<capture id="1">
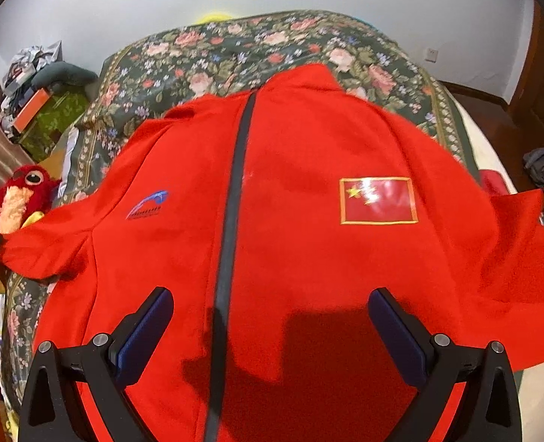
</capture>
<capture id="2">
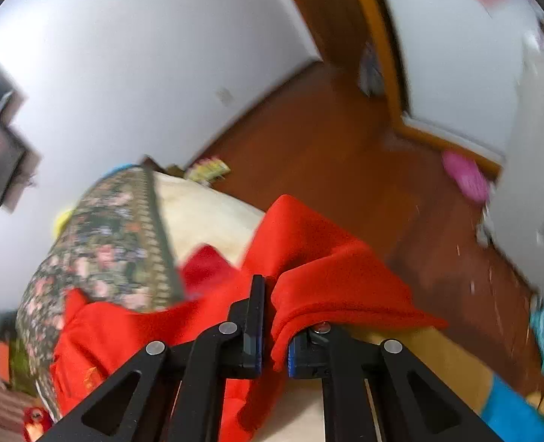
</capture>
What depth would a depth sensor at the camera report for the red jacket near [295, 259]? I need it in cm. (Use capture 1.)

15.3 centimetres

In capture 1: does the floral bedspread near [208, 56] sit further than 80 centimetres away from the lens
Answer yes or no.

No

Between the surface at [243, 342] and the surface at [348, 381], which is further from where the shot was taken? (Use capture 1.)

The surface at [243, 342]

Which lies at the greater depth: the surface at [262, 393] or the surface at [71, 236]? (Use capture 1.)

The surface at [71, 236]

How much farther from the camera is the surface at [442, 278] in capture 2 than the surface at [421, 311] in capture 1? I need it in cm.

43.5 centimetres

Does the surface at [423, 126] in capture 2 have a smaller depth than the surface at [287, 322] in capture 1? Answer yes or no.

No

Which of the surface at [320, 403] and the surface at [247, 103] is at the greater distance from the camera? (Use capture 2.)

The surface at [247, 103]

